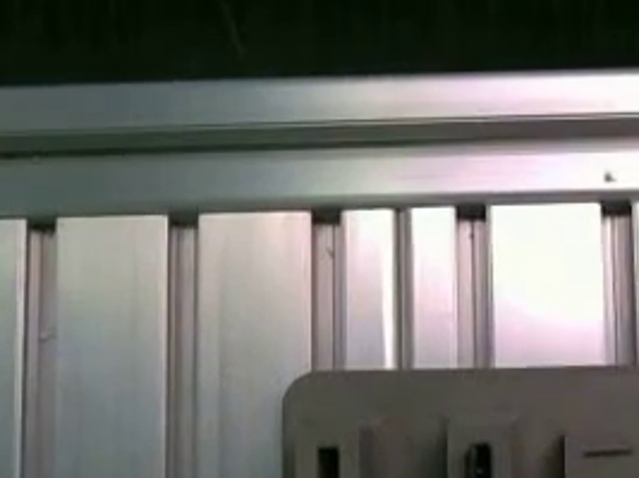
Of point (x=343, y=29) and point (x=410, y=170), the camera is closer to point (x=410, y=170).
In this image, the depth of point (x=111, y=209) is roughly 27.1 cm.
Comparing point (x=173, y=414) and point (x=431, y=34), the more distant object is point (x=431, y=34).
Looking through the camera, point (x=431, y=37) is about 104.5 cm away.
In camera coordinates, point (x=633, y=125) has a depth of 25.0 cm.
